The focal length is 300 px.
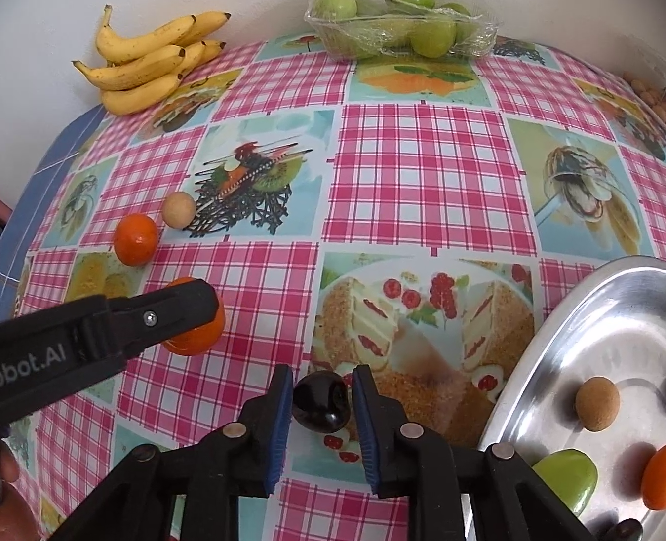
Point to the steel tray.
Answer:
[630,320]

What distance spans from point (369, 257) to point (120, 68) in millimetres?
419

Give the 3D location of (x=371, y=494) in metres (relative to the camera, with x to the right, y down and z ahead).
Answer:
(0.019, 0.101, 0.111)

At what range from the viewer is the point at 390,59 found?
0.783 ft

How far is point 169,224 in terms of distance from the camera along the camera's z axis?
18.4cm

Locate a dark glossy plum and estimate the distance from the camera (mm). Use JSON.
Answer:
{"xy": [321, 401], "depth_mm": 111}

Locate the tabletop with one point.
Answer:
(12, 221)

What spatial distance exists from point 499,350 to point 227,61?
42.2cm

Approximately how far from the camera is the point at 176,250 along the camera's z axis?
18.9 cm

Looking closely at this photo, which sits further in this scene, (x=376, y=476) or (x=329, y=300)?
(x=329, y=300)

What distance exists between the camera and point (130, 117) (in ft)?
1.041

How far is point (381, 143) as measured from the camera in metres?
0.190

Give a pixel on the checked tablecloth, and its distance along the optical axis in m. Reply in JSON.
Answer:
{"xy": [421, 182], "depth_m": 0.173}

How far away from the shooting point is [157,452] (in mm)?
60

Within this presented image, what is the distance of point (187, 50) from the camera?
0.280 metres

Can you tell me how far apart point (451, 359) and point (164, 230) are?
206 mm

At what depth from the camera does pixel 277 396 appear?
0.091m

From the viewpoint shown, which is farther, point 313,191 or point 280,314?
point 313,191

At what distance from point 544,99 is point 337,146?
0.652ft

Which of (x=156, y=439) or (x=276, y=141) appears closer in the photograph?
(x=156, y=439)

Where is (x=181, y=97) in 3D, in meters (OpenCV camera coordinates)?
(-0.179, -0.215, 0.293)
